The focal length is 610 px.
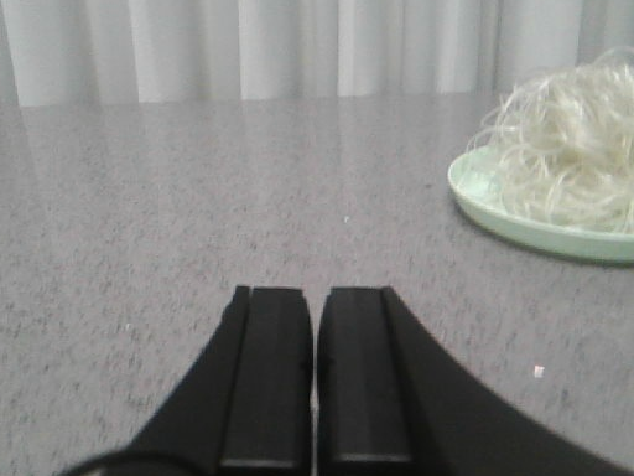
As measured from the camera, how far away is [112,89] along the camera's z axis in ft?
2.58

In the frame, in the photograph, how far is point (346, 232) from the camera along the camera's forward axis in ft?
1.30

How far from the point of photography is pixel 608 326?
0.962 feet

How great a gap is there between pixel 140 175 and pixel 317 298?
26.0 centimetres

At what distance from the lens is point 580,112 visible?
14.47 inches

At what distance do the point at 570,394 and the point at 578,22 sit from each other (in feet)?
2.08

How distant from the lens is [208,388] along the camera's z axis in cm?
8.4

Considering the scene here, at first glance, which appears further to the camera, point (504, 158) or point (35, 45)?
point (35, 45)

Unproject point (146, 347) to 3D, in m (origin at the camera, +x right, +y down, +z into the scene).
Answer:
(-0.080, 0.051, 0.291)

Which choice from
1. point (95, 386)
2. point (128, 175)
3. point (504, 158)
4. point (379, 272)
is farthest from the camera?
point (128, 175)

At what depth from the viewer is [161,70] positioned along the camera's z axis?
2.517 ft

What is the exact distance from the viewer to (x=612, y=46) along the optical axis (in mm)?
781

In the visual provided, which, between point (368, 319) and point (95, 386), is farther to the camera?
point (95, 386)

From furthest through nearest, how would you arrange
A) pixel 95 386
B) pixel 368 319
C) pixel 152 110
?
pixel 152 110 → pixel 95 386 → pixel 368 319

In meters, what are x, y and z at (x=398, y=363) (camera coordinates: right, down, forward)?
(0.012, 0.019, 0.092)

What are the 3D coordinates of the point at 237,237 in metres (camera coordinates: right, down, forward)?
(-0.052, -0.001, 0.397)

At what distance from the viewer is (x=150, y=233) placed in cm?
40.6

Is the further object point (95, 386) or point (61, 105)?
point (61, 105)

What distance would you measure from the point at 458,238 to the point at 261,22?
0.47 m

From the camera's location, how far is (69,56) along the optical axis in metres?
0.77

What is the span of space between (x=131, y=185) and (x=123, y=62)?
1.126 feet

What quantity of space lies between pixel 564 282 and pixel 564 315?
0.110 ft

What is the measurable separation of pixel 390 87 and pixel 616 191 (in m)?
0.47
